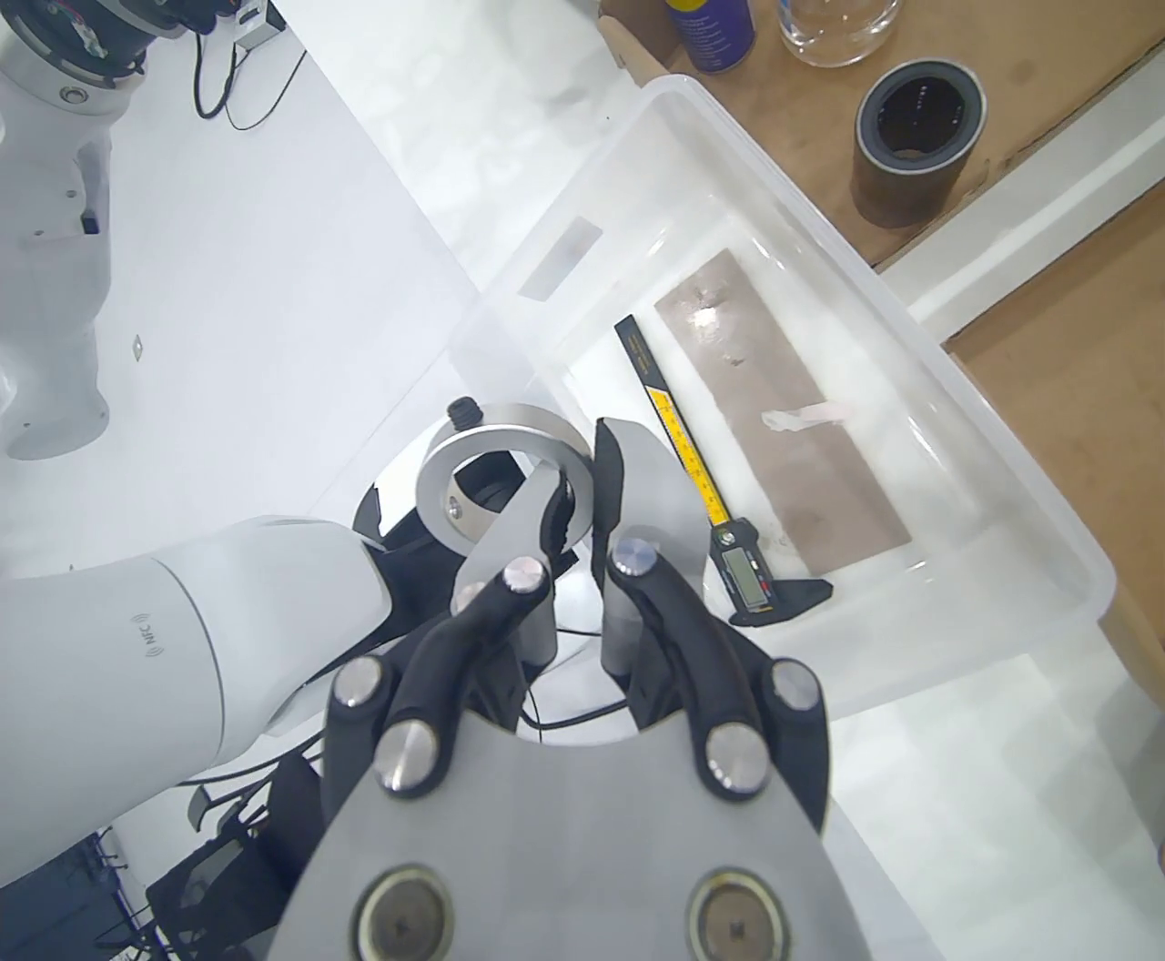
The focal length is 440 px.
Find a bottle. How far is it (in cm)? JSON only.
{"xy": [823, 31], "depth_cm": 20.9}
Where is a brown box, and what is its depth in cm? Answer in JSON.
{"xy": [993, 35], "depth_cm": 19.8}
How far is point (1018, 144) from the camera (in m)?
0.203
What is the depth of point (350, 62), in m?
0.424
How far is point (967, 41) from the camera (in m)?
0.204
